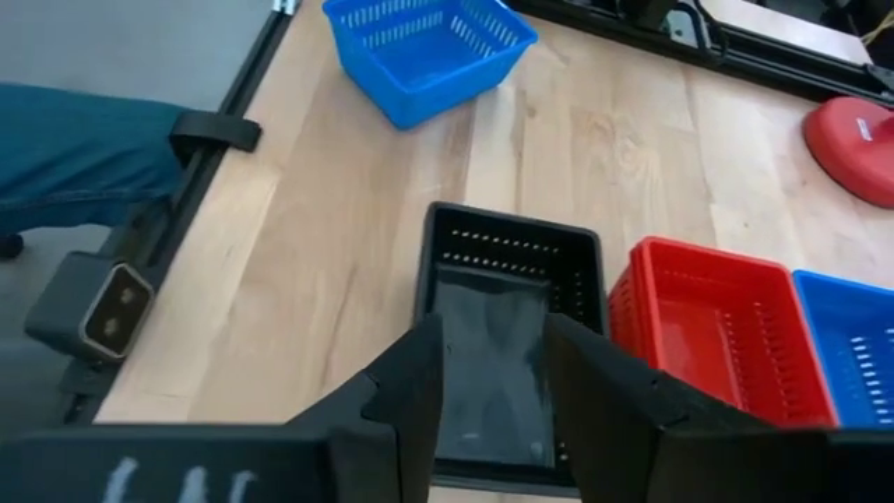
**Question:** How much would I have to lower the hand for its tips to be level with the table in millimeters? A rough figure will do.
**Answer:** 190mm

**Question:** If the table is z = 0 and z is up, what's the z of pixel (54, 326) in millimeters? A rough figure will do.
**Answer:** 51mm

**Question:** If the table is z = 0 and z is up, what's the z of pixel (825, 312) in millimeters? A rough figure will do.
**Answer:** 33mm

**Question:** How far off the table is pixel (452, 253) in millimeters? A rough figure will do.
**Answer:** 23mm

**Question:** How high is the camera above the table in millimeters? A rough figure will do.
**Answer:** 290mm

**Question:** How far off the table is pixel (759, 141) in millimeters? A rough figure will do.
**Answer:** 0mm

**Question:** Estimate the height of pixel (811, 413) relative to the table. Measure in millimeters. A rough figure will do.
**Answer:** 62mm

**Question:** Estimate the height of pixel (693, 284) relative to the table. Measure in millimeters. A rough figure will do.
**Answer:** 37mm

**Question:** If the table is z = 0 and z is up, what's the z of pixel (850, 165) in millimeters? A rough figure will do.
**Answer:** 18mm

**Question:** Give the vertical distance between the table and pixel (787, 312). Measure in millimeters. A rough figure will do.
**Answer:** 65mm

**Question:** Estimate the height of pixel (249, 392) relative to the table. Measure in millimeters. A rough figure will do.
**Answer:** 0mm

